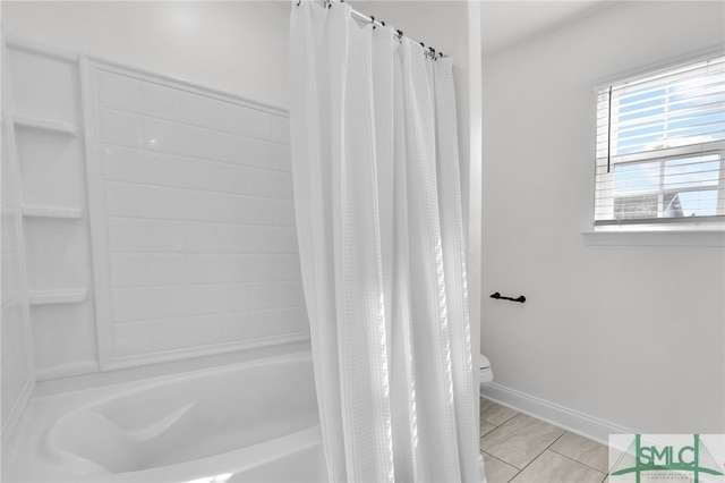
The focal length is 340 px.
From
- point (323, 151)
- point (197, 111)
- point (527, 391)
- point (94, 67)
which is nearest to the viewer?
point (323, 151)

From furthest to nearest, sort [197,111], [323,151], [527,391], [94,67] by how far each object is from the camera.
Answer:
[527,391], [197,111], [94,67], [323,151]

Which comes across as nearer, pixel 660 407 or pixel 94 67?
pixel 94 67

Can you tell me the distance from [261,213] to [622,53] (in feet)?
7.07

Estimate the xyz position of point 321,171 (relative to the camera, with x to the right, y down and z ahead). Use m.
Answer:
(-0.13, -0.21, 1.05)

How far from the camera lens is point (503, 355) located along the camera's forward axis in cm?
240

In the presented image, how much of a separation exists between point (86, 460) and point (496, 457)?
177 centimetres

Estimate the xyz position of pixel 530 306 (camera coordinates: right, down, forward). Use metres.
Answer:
(1.11, 0.43, 2.24)

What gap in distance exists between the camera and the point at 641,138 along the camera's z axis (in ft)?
6.01

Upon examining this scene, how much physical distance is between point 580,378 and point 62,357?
8.55ft

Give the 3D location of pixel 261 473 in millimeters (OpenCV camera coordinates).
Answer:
(-278, 635, 933)

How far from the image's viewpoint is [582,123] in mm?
2002

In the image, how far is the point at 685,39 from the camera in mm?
1668

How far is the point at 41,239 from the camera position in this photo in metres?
1.32

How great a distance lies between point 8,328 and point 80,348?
0.40 metres

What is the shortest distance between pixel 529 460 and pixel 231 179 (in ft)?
6.94

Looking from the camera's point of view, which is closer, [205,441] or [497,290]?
[205,441]

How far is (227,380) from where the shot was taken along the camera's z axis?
163cm

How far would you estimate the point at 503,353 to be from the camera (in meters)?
2.40

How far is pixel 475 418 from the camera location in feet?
4.60

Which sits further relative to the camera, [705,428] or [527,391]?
[527,391]

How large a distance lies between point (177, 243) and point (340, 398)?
1088mm

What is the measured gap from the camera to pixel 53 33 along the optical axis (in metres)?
1.38
